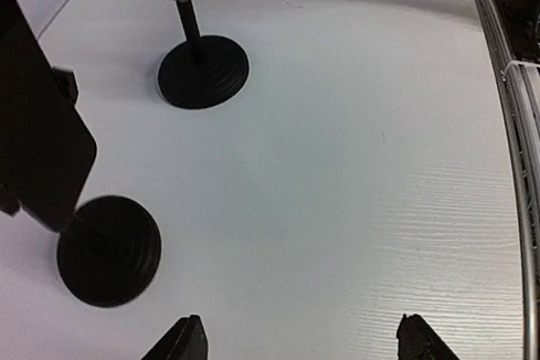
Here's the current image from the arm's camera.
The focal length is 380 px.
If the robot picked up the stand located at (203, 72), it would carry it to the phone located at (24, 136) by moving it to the left in the frame.
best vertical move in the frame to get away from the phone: down
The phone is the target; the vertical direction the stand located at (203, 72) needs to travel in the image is down.
